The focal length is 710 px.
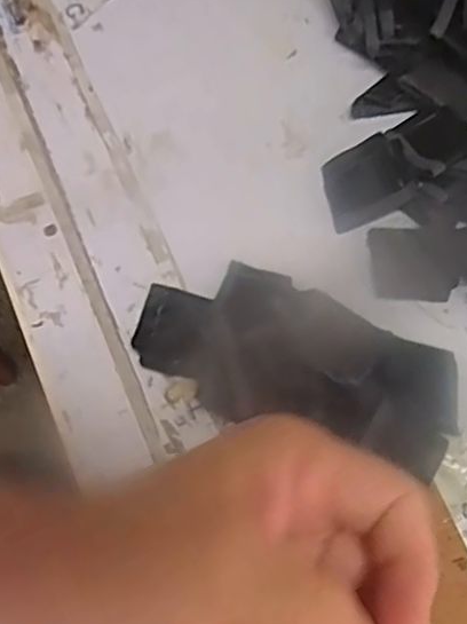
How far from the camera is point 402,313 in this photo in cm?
42.4

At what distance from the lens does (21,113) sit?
0.496 meters

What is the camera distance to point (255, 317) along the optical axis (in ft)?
1.374

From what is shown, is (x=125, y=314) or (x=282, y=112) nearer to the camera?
(x=125, y=314)

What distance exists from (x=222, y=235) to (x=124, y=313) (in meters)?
0.079

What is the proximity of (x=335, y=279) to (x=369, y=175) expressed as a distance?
69mm

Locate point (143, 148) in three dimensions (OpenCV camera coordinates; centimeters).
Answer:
(-5.8, -10.2, 48.4)

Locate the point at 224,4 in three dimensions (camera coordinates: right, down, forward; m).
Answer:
(-0.005, -0.206, 0.532)

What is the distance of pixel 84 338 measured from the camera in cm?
42.5

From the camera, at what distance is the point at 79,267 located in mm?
446

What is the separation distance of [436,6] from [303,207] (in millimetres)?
157

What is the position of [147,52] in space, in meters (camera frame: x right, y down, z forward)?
(-0.057, -0.169, 0.513)

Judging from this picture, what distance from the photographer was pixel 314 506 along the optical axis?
0.176 meters

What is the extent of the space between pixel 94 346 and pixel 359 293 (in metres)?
0.161

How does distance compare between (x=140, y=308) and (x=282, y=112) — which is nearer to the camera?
(x=140, y=308)

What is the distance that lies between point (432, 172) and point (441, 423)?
0.478 ft

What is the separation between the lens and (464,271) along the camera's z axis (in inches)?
17.12

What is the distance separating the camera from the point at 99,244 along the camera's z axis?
45.2 centimetres

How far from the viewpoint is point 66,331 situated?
429mm

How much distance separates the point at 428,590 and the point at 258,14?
453 millimetres
